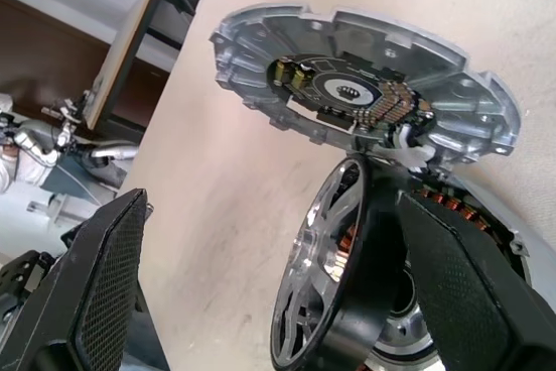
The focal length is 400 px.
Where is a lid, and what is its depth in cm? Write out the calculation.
Location: (360, 81)
Edges: (213, 44), (519, 125)
Size in the image = sqrt((519 - 213)**2 + (125 - 44)**2) = 317 px
Real size ~ 8.5 cm
Distance from the camera = focal length * real size / size in the image = 400 * 8.5 / 317 = 10.7 cm
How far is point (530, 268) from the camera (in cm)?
12.0
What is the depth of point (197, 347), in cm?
28.7
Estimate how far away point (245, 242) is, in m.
0.28
